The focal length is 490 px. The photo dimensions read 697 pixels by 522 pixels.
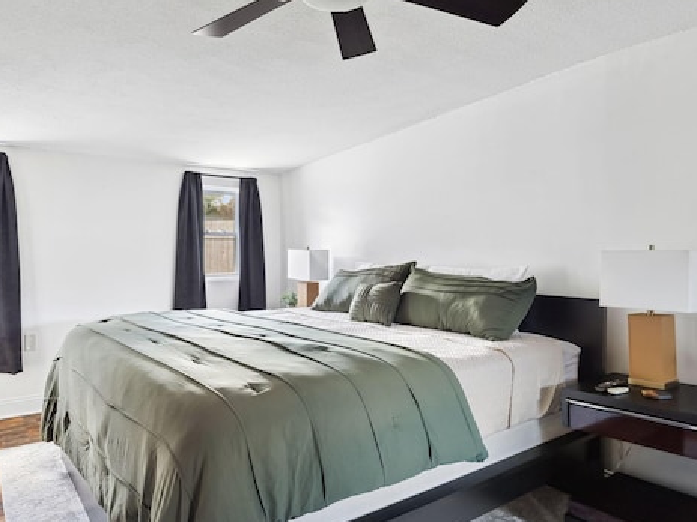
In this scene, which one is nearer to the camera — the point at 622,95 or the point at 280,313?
the point at 622,95

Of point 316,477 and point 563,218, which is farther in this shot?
point 563,218

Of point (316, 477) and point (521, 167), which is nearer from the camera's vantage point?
point (316, 477)

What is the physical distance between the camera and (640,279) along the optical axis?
7.41ft

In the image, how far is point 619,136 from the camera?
2775 mm

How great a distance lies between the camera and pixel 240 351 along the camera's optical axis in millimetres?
2123

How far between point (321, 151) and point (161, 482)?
12.0 ft

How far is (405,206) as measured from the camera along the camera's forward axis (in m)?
4.01

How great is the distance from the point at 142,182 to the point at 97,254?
830 mm

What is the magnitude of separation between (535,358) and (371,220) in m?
2.16

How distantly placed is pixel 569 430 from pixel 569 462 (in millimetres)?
154

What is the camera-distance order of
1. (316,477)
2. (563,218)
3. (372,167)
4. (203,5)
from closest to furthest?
1. (316,477)
2. (203,5)
3. (563,218)
4. (372,167)

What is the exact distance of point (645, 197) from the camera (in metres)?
2.68

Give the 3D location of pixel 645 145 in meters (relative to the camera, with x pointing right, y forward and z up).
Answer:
(1.50, 2.68, 0.59)

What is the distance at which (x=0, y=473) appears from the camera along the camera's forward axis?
2758 mm

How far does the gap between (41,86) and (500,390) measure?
2.94 m

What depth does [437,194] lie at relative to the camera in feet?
12.3

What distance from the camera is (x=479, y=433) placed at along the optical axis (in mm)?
2103

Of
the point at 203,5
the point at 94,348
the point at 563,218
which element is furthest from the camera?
the point at 563,218

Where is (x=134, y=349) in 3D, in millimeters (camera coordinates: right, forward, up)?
(-982, 2164, -408)

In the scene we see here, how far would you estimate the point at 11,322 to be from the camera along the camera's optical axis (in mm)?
3825

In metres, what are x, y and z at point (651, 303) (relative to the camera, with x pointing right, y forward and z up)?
(1.27, 2.25, -0.18)

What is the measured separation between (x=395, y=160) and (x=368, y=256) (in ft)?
2.83
